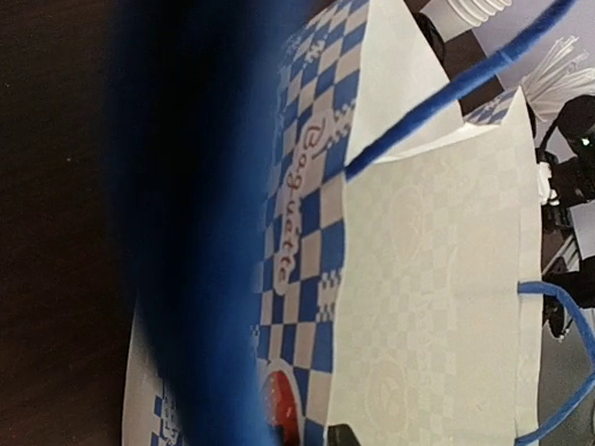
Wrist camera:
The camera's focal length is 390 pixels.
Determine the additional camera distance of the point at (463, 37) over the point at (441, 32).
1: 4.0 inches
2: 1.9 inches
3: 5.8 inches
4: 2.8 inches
3
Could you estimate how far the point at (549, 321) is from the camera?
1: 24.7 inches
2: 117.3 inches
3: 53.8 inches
1
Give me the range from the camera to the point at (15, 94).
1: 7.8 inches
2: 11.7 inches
2
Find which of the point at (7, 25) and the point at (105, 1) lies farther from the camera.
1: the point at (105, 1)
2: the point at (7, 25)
1
